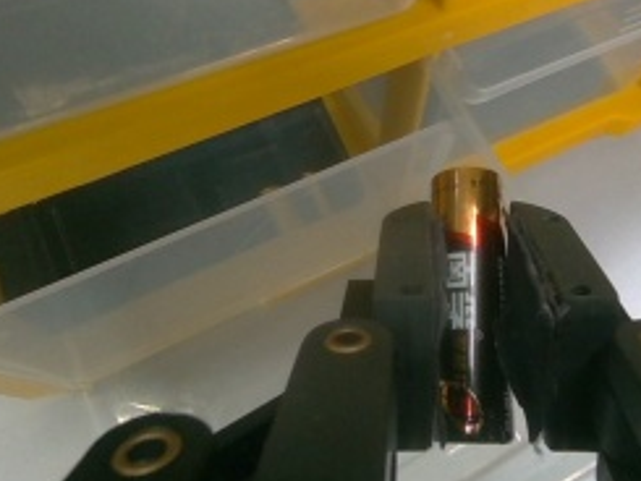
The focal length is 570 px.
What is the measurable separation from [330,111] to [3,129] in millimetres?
139

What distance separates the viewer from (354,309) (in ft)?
0.294

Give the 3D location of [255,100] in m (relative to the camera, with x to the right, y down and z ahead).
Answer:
(-0.013, -0.028, 0.115)

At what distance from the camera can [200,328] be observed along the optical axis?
0.663 ft

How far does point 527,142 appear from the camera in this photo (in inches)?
8.34

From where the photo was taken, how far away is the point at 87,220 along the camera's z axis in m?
0.218

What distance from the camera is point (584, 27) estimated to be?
0.136m

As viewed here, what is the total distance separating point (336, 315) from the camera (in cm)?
21.2

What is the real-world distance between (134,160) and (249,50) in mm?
31

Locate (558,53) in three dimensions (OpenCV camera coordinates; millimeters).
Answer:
(63, -50, 140)

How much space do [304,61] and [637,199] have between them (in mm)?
183

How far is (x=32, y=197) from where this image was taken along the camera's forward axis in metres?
0.112

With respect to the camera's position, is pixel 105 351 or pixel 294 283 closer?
pixel 105 351

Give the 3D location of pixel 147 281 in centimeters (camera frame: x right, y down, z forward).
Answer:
(-3.9, 0.9, 14.0)

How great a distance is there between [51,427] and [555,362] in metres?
0.179

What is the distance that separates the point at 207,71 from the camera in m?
0.109

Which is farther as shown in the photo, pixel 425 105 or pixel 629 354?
pixel 425 105

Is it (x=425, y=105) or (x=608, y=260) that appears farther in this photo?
(x=608, y=260)

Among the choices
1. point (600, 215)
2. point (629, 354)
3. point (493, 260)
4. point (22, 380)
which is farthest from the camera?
point (600, 215)

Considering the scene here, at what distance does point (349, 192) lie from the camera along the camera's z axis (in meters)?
0.141

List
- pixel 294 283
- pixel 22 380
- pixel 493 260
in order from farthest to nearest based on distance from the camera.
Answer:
1. pixel 294 283
2. pixel 22 380
3. pixel 493 260

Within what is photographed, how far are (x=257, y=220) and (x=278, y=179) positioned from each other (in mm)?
91
